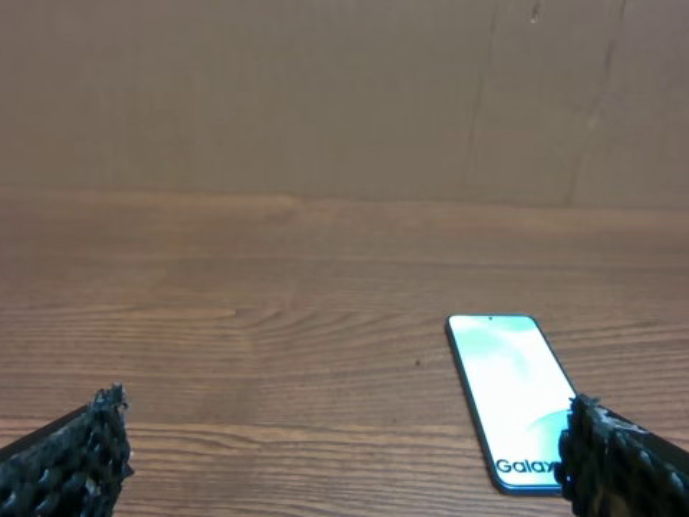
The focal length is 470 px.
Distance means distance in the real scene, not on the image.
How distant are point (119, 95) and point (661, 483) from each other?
62.6cm

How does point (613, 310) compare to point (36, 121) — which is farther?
point (36, 121)

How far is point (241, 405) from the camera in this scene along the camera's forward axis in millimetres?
312

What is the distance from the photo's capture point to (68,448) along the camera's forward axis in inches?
3.07

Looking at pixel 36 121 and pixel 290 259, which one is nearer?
pixel 290 259

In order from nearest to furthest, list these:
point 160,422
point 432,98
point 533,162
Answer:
1. point 160,422
2. point 432,98
3. point 533,162

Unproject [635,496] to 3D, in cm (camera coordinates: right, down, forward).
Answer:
(4.8, 3.9, 7.5)

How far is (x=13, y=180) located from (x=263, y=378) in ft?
1.649

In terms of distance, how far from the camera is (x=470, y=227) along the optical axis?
1.822 ft

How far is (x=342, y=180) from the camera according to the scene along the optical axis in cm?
60.9

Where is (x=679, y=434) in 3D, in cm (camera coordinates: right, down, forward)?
(22.0, 11.6, 30.0)

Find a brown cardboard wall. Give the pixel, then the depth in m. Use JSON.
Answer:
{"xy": [350, 99], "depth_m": 0.561}

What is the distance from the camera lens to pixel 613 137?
0.581 m

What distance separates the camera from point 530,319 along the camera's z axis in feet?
1.268

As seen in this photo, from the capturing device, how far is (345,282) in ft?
1.459

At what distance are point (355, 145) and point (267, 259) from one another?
0.663 feet

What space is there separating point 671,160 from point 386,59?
0.393 m

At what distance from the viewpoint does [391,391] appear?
326 mm
